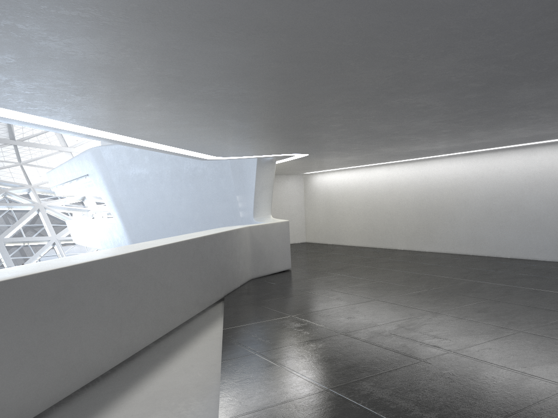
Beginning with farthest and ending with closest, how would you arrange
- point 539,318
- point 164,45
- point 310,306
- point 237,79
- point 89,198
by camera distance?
point 89,198 → point 310,306 → point 539,318 → point 237,79 → point 164,45

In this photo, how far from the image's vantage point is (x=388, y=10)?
400cm

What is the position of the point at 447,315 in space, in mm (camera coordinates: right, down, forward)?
(3294, 2088, 9470)

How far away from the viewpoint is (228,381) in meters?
6.51

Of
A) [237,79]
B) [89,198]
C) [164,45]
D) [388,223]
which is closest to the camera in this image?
[164,45]

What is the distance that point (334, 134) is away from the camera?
11.3m

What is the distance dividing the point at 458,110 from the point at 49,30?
24.1ft

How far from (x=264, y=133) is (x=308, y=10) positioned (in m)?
6.24

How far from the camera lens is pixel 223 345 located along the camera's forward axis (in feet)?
26.8

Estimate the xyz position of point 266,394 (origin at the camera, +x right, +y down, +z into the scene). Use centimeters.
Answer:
(-16, 231, 599)

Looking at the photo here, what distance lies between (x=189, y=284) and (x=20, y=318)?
489 centimetres

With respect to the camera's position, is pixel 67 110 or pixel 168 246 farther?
pixel 168 246

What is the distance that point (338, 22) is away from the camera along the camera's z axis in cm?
418

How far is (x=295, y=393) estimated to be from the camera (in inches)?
236

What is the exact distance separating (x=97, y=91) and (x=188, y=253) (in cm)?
509

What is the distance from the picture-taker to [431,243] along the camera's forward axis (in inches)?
786

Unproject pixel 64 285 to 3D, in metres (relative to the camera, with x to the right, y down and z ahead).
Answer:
(-2.81, 1.00, 6.32)

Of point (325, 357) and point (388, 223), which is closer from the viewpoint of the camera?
point (325, 357)

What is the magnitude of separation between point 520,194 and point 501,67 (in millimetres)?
11863

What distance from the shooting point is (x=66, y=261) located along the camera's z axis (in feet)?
22.9

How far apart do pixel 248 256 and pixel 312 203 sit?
1231cm

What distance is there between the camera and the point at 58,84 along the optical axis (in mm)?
5426

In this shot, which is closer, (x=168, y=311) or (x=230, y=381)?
(x=230, y=381)
